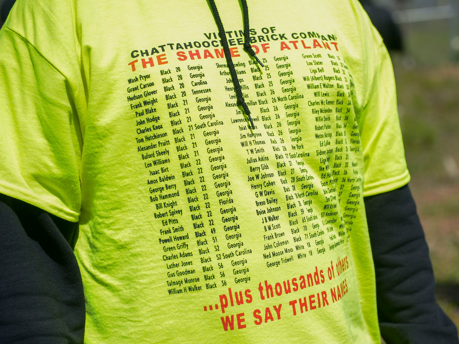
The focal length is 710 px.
<question>Judging from the image, how far is the short t-shirt sleeve at 382,131 from the sleeve hem at 387,184? Use m. Digits only.</question>
<answer>0.07</answer>
